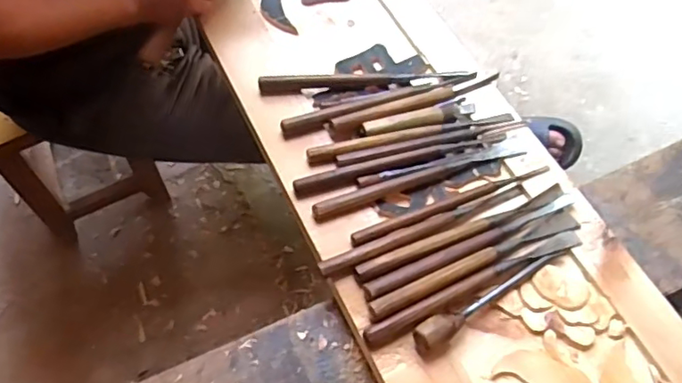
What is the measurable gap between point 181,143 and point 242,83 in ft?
0.567

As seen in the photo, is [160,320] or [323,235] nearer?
[323,235]

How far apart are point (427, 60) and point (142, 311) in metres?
0.778

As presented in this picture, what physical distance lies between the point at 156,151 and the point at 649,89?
1.377 m

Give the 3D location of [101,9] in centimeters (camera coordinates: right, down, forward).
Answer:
(-28.0, -21.3, 65.9)

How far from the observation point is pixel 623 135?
1407 mm

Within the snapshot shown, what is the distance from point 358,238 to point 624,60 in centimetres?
136.2

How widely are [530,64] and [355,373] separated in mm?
1163

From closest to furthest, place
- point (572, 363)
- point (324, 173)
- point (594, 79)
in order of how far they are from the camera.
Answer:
point (572, 363) < point (324, 173) < point (594, 79)

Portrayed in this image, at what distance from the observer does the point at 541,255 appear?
62.1cm

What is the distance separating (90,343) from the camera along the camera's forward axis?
44.70 inches

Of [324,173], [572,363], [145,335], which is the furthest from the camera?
[145,335]

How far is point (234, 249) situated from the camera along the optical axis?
4.092 ft

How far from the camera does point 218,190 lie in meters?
1.316

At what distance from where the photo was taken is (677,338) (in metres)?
0.582

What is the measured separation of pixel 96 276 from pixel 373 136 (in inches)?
31.58

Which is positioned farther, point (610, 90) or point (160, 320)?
point (610, 90)

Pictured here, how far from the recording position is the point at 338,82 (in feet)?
2.417

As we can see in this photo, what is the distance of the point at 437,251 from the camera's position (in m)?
0.598

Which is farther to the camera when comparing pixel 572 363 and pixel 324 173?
pixel 324 173

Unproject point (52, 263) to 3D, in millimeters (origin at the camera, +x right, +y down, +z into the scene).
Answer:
(-624, 155, 1208)

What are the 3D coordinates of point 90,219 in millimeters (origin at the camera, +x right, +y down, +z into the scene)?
(-558, 62, 1252)

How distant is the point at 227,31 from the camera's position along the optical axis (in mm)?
776
